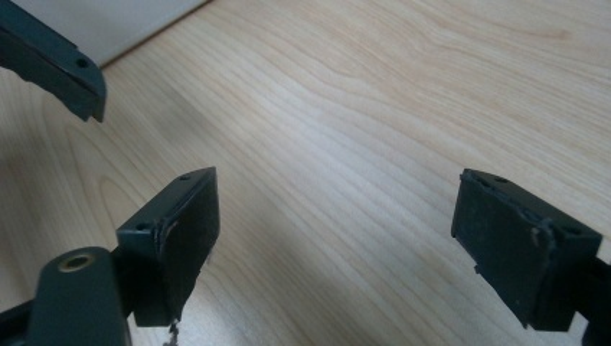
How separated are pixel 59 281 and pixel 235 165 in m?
0.100

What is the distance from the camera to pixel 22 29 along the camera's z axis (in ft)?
0.293

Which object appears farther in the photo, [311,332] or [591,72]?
[591,72]

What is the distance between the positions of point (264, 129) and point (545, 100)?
0.443 feet

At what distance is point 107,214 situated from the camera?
146mm

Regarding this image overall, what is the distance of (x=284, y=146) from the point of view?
0.152 meters

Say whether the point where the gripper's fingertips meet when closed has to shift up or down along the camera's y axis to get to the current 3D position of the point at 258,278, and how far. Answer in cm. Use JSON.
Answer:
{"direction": "down", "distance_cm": 3.5}

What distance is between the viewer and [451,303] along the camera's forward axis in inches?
4.31

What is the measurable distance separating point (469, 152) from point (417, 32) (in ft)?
0.277

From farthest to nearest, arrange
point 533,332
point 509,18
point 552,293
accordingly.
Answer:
point 509,18, point 533,332, point 552,293

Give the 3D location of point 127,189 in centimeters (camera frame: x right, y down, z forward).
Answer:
(-8.6, 0.8, 15.1)

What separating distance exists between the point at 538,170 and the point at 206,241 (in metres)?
0.133

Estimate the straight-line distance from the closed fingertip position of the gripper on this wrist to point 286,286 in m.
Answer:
0.041

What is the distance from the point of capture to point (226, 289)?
122 millimetres

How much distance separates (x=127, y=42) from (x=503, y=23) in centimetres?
22.7

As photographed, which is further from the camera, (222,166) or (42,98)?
(42,98)

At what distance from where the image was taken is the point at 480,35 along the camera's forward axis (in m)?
0.173

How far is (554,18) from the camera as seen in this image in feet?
0.568

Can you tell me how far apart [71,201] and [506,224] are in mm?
180

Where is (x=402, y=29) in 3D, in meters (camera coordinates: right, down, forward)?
(0.058, -0.084, 0.184)

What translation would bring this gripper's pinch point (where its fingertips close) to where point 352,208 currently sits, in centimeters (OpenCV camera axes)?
(1.1, 0.8, 2.0)

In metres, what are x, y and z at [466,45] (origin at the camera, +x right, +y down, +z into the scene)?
(0.088, -0.070, 0.171)

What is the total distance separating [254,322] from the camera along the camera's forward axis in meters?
0.115

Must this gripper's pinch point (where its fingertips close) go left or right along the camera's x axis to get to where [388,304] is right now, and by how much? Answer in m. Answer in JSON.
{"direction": "right", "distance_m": 0.021}

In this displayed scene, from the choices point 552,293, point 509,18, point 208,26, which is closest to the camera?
point 552,293

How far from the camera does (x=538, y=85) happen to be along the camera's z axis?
15.1cm

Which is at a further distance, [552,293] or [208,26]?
[208,26]
